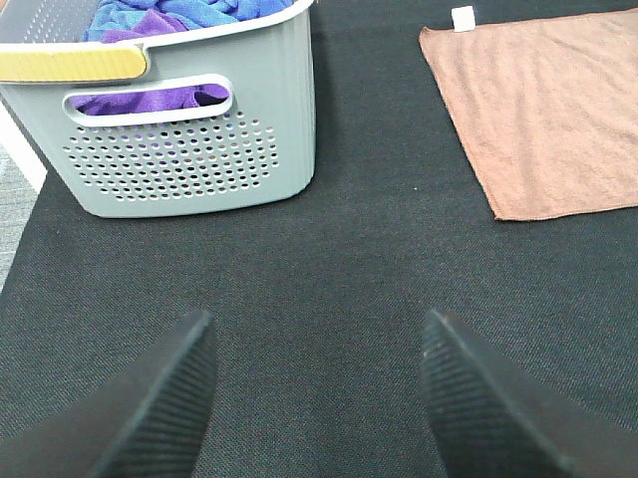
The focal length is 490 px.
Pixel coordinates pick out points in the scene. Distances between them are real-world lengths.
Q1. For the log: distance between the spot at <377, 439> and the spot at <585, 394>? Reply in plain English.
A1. Measured in 3D, the distance from the spot at <377, 439> to the spot at <585, 394> is 15.0 cm.

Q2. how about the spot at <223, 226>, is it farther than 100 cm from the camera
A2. no

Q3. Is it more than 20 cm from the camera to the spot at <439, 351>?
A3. no

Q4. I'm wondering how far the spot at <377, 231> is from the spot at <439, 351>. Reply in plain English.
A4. Between the spot at <439, 351> and the spot at <377, 231>, the distance is 34.2 cm.

